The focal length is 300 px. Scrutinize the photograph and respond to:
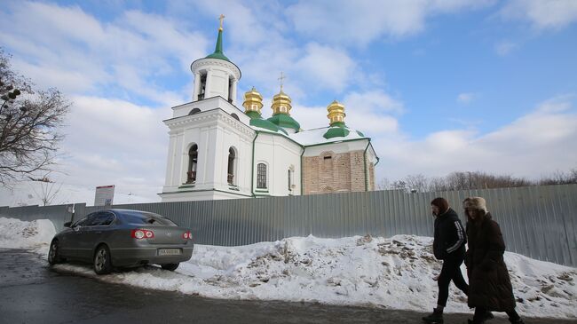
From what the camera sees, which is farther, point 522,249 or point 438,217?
point 522,249

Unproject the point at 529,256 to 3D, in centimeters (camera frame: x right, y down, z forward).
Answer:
(582, 227, 733)

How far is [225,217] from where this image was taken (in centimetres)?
1152

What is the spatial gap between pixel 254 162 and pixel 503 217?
15.1 m

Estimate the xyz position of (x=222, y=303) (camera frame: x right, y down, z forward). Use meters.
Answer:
(-1.05, 2.24, 4.82)

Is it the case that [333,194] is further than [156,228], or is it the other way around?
[333,194]

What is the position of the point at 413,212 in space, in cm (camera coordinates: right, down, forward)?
(356, 144, 866)

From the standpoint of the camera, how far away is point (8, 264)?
7746 millimetres

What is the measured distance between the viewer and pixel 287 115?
31.7 metres

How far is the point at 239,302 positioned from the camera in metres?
4.94

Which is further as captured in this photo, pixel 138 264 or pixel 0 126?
pixel 0 126

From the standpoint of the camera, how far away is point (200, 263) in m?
8.83

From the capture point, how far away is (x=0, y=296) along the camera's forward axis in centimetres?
466

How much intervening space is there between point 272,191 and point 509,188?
49.3 feet

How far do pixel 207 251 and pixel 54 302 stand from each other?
5.33m

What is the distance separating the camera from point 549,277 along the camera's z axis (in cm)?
592

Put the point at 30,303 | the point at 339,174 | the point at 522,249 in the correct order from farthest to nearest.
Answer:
the point at 339,174, the point at 522,249, the point at 30,303

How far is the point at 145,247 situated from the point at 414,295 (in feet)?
17.3

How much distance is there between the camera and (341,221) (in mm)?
9477

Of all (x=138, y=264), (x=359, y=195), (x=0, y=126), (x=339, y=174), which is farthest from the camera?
(x=339, y=174)

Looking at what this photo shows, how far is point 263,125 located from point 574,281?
62.4 ft

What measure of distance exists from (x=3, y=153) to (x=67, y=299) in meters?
15.9

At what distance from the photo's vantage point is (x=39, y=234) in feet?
48.8
